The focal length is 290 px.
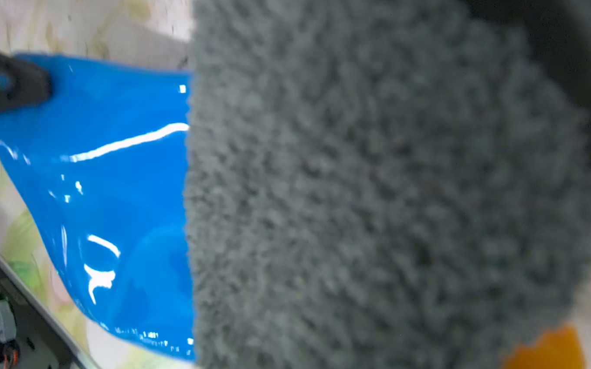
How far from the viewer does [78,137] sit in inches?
6.91

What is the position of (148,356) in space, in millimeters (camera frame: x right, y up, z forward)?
(-108, -120, 244)

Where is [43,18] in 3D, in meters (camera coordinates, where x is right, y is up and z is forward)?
(-0.223, 0.140, 0.293)

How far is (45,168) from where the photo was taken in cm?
18.3

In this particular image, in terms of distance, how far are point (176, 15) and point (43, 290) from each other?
270 millimetres

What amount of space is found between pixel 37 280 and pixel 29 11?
0.235 meters

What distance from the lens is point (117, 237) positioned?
182 mm

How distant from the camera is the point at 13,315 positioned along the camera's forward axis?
323 millimetres

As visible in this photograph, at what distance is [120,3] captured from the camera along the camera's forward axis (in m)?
0.240

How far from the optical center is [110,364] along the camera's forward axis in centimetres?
26.8

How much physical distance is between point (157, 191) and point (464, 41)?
0.158 metres

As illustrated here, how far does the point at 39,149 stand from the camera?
0.181 metres

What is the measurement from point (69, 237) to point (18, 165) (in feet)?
0.149

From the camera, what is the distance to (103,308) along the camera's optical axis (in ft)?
0.631

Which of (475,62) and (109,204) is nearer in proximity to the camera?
(475,62)

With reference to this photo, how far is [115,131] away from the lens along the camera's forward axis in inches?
6.67

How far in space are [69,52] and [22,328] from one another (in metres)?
0.241

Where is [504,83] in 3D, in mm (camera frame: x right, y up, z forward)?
(42, 19, 53)

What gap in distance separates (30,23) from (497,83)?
0.398 meters
